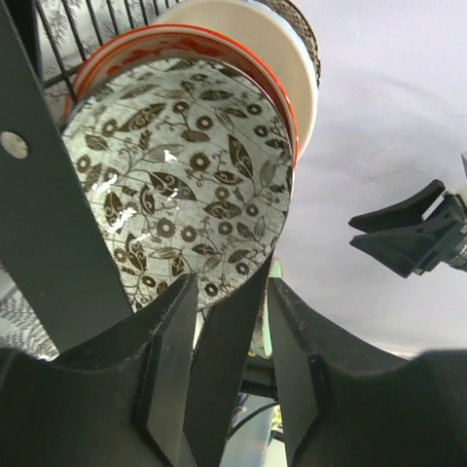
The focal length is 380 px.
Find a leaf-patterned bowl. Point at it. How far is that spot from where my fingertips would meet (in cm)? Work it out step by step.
Where the fingertips would meet: pixel (231, 283), depth ≈ 14.9 cm
Leaf-patterned bowl: pixel (178, 146), depth ≈ 19.4 cm
Ahead = object depth - fingertip depth = 19.4 - 14.9 = 4.5 cm
Right of the fingertips ≈ -2.7 cm
Down from the fingertips ≈ -6.4 cm
Distance = sqrt(ahead^2 + right^2 + down^2) = sqrt(4.5^2 + (-2.7)^2 + (-6.4)^2) = 8.3 cm
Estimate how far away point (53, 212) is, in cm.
11.9
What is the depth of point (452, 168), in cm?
60.1
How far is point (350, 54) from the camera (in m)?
0.55
